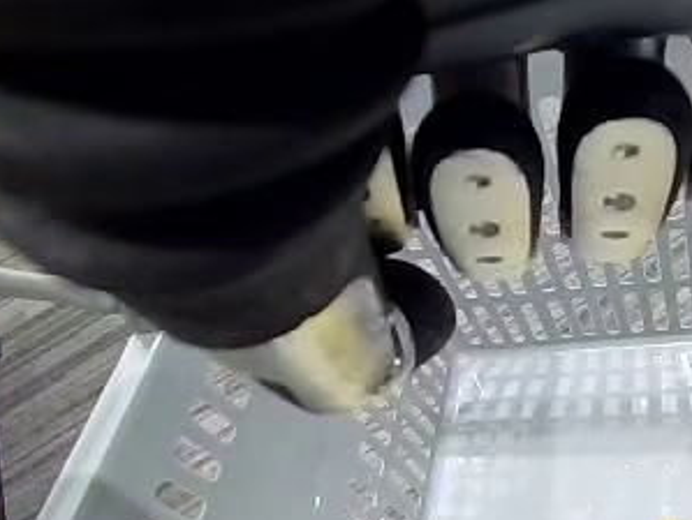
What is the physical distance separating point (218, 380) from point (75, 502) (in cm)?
5.2

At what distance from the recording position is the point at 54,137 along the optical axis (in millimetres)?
56

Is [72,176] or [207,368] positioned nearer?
[72,176]

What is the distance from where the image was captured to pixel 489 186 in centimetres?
8.9

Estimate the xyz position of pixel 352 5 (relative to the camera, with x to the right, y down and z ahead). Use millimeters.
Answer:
(1, -20, 56)

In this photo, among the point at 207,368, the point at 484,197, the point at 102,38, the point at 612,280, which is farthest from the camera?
the point at 612,280

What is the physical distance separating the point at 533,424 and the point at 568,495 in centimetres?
4.0

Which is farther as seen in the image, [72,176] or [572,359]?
[572,359]

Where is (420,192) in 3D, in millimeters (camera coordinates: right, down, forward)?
(10, -9, 92)

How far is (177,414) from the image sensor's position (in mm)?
225

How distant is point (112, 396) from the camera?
217mm

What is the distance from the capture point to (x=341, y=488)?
288mm

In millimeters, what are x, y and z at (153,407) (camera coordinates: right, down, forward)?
(-55, 44, 218)

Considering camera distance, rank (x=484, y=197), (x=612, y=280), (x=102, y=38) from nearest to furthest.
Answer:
(x=102, y=38), (x=484, y=197), (x=612, y=280)

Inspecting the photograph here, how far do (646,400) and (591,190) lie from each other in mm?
290

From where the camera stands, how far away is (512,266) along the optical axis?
0.104 meters

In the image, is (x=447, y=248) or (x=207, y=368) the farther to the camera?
(x=207, y=368)

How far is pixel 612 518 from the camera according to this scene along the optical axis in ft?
1.050

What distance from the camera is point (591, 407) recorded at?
1.113 ft

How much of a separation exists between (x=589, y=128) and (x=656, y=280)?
0.270 m

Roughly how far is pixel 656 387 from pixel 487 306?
95mm

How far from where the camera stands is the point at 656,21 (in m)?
0.069

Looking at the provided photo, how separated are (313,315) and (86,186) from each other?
2.8 cm
